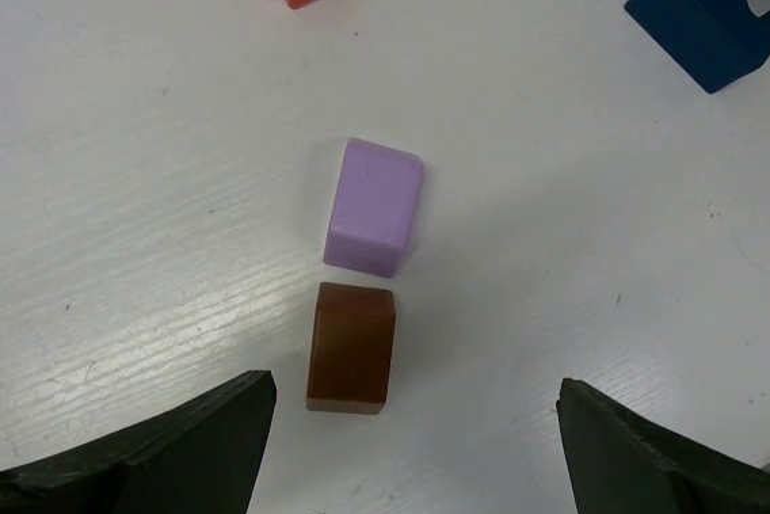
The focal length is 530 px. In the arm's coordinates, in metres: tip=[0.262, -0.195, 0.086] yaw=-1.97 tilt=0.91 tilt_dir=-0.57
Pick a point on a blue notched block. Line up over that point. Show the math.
Blue notched block: at (715, 38)
Going straight down, the gripper lands at: (388, 374)
Gap right in the picture ≈ 0.136 m
Gap up in the picture ≈ 0.142 m
Picture right, in the arm's axes = (cos(yaw), sin(yaw)) = (cos(-1.97), sin(-1.97)) = (-0.389, -0.921)
Picture up, in the arm's axes = (-sin(yaw), cos(yaw)) = (0.921, -0.389)
Move = gap right × picture right + gap up × picture up = 0.136 × (-0.389, -0.921) + 0.142 × (0.921, -0.389) = (0.078, -0.180) m
Target = tip + move = (0.262, -0.195) + (0.078, -0.180) = (0.340, -0.375) m
Length of the move = √(0.078² + (-0.180)²) = 0.196 m
Lined up to begin with (within 0.02 m)? 0.196 ≥ 0.02, so no
